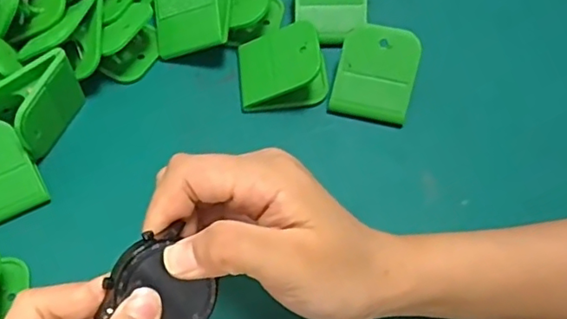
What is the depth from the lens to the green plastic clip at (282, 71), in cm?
36.7
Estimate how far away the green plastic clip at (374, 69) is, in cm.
36.2
